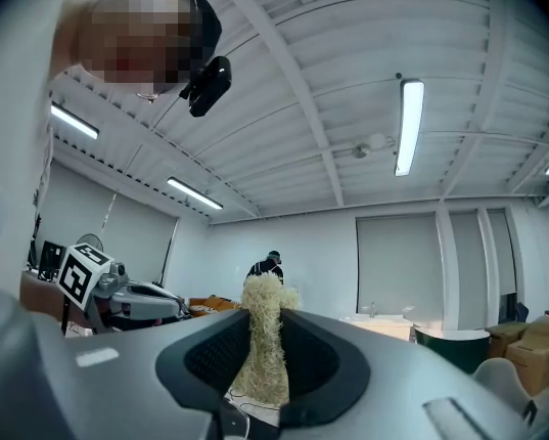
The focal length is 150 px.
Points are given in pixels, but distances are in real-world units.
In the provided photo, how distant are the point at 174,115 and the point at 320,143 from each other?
1682 mm

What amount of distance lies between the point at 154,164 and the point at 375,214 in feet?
13.24

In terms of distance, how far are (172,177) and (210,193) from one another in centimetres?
106.6

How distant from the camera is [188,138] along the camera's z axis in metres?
1.78

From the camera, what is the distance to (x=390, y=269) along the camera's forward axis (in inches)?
86.25

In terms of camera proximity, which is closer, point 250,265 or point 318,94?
point 318,94

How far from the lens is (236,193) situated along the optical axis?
303.3cm

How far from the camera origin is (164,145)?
177.5 cm

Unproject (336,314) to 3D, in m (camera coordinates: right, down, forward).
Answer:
(1.064, 1.559, 2.219)

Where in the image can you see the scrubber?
(266, 302)

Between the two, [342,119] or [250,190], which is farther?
[250,190]

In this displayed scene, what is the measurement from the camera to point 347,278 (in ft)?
7.87

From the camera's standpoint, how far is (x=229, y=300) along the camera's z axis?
124.33 inches

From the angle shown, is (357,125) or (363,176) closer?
(357,125)

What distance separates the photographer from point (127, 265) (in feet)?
8.36

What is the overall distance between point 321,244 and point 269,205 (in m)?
1.40

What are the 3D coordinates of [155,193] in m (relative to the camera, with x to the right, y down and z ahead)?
(-2.864, -0.690, 3.180)

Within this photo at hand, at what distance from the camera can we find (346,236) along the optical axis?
8.793ft
